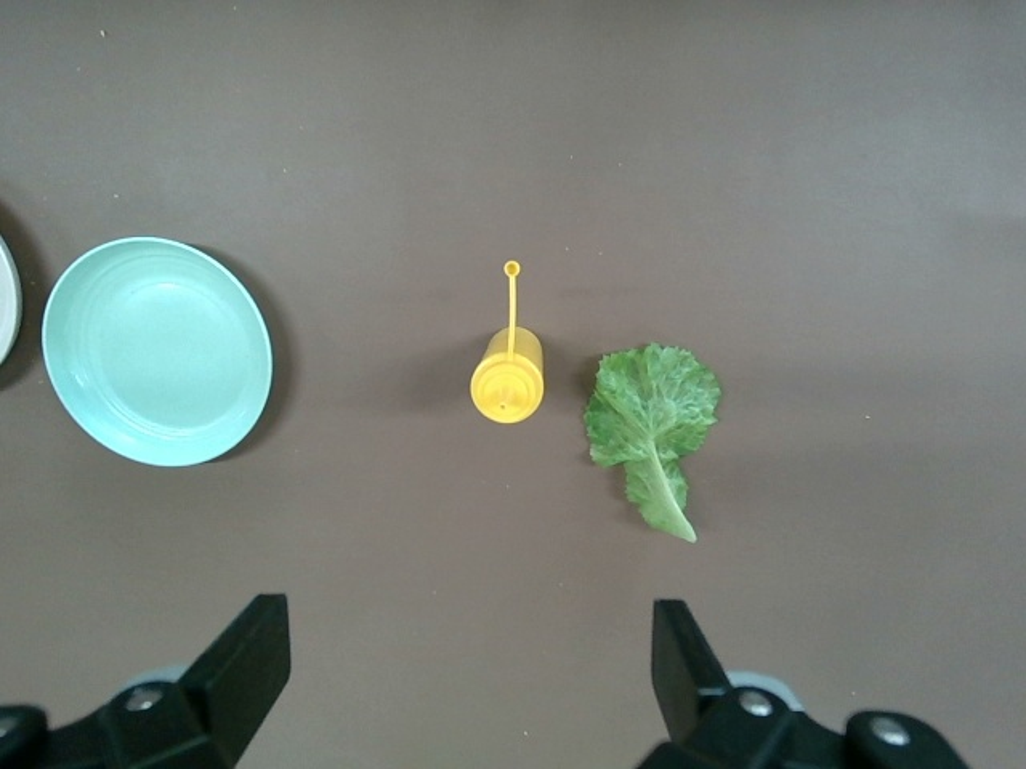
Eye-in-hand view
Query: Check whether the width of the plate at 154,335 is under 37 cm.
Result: yes
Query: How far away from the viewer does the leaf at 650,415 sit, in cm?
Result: 52.8 cm or so.
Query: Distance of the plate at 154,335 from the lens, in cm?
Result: Roughly 54.3 cm.
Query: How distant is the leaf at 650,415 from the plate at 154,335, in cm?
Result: It comes to 43.8 cm.
